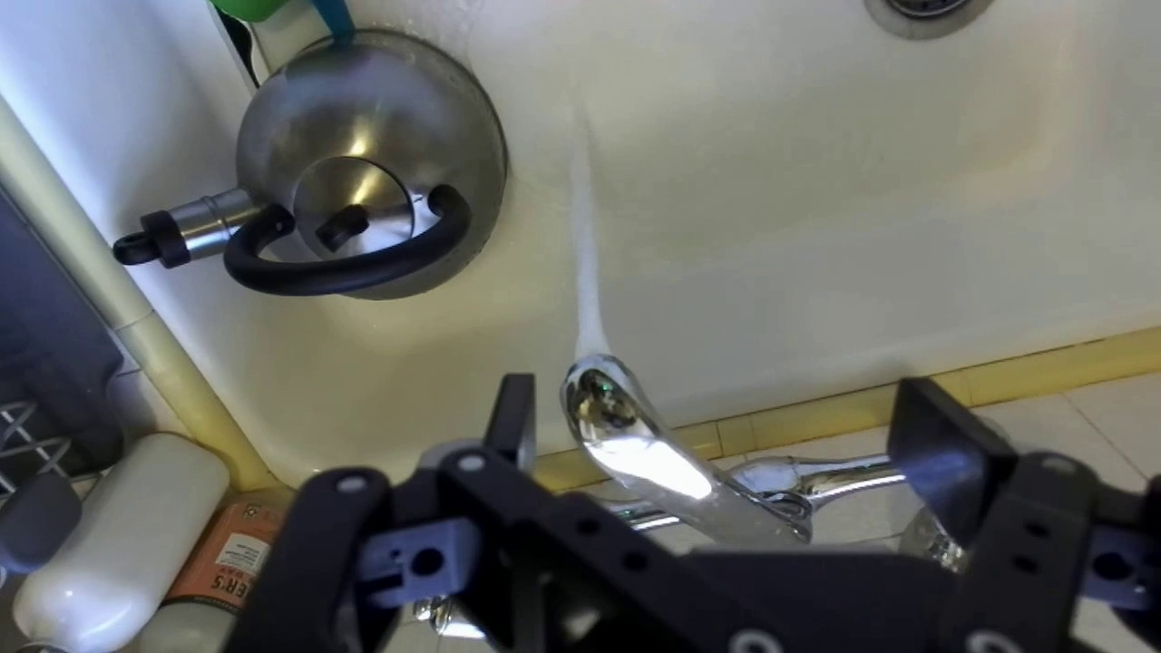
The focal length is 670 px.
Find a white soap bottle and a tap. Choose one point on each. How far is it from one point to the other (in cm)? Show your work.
White soap bottle: pixel (91, 595), depth ≈ 37.4 cm
Tap: pixel (627, 441), depth ≈ 22.3 cm
Gap in the image plane ≈ 31.2 cm
Depth gap = 37.4 - 22.3 = 15.1 cm
Straight-line distance = √(gap in the image plane² + depth gap²) = √(31.2² + 15.1²) = 34.7 cm
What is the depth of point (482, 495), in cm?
10.6
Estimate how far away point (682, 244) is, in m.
0.59
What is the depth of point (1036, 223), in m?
0.52
